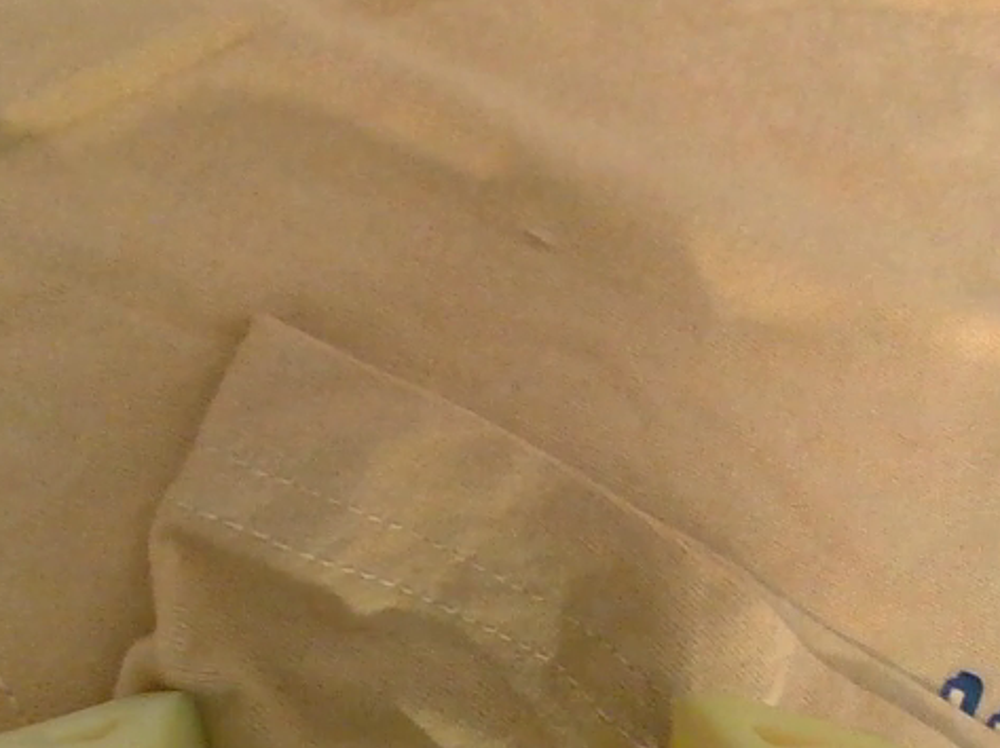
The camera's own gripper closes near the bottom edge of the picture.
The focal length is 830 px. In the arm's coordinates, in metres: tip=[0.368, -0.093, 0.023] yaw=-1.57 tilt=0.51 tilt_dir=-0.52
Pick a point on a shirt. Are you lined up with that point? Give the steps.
Shirt: at (432, 618)
Spot straight below the gripper: (431, 739)
Error right in the image ≈ 0.000 m
Error up in the image ≈ 0.013 m
Image right, in the arm's axes = (cos(yaw), sin(yaw)) = (cos(-1.57), sin(-1.57)) = (0.001, -1.000)
Image up, in the arm's axes = (-sin(yaw), cos(yaw)) = (1.000, 0.001)
Move = error right × image right + error up × image up = 0.000 × (0.001, -1.000) + 0.013 × (1.000, 0.001) = (0.013, 0.000) m
Target = tip + move = (0.368, -0.093) + (0.013, 0.000) = (0.381, -0.093) m
Length of the move = √(0.013² + 0.000²) = 0.013 m
Lined up (within 0.02 m)? 0.013 < 0.02, so yes
